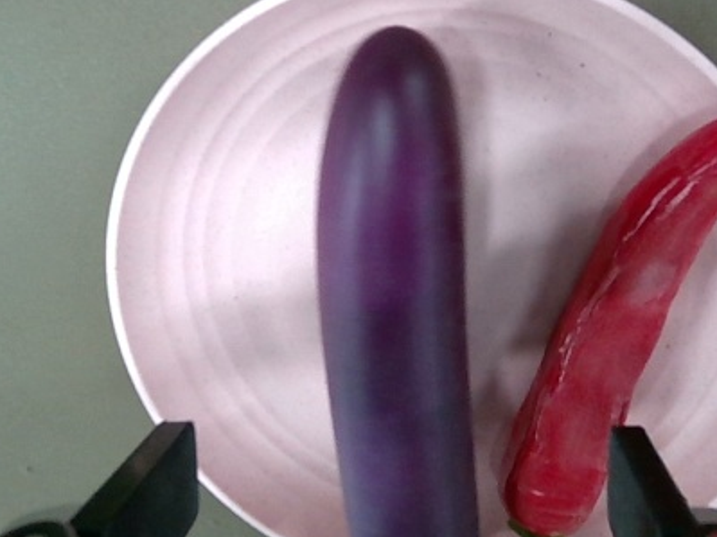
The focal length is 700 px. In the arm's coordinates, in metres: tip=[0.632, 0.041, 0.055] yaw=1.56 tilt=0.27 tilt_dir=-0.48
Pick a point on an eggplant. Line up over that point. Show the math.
Eggplant: pixel (390, 209)
Spot straight below the gripper: (415, 402)
Error right in the image ~ -0.006 m
Error up in the image ~ 0.050 m
Image right, in the arm's axes = (cos(yaw), sin(yaw)) = (cos(1.56), sin(1.56)) = (0.011, 1.000)
Image up, in the arm's axes = (-sin(yaw), cos(yaw)) = (-1.000, 0.011)
Move = error right * image right + error up * image up = -0.006 * (0.011, 1.000) + 0.050 * (-1.000, 0.011) = (-0.050, -0.005) m
New position = tip + move = (0.632, 0.041) + (-0.050, -0.005) = (0.582, 0.036) m
Length of the move = sqrt((-0.050)**2 + (-0.005)**2) = 0.050 m
Lined up before moving (within 0.02 m)? 0.050 >= 0.02, so no
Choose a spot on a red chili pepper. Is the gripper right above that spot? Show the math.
Red chili pepper: pixel (554, 473)
Spot straight below the gripper: (415, 402)
Error right in the image ~ 0.036 m
Error up in the image ~ -0.037 m
Image right, in the arm's axes = (cos(yaw), sin(yaw)) = (cos(1.56), sin(1.56)) = (0.011, 1.000)
Image up, in the arm's axes = (-sin(yaw), cos(yaw)) = (-1.000, 0.011)
Move = error right * image right + error up * image up = 0.036 * (0.011, 1.000) + (-0.037) * (-1.000, 0.011) = (0.037, 0.036) m
New position = tip + move = (0.632, 0.041) + (0.037, 0.036) = (0.669, 0.077) m
Length of the move = sqrt(0.037**2 + 0.036**2) = 0.052 m
Lined up (within 0.02 m)? 0.052 >= 0.02, so no
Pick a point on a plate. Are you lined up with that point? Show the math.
Plate: pixel (577, 87)
Spot straight below the gripper: (415, 402)
Error right in the image ~ 0.039 m
Error up in the image ~ 0.072 m
Image right, in the arm's axes = (cos(yaw), sin(yaw)) = (cos(1.56), sin(1.56)) = (0.011, 1.000)
Image up, in the arm's axes = (-sin(yaw), cos(yaw)) = (-1.000, 0.011)
Move = error right * image right + error up * image up = 0.039 * (0.011, 1.000) + 0.072 * (-1.000, 0.011) = (-0.072, 0.040) m
New position = tip + move = (0.632, 0.041) + (-0.072, 0.040) = (0.560, 0.081) m
Length of the move = sqrt((-0.072)**2 + 0.040**2) = 0.082 m
Lined up (within 0.02 m)? 0.082 >= 0.02, so no
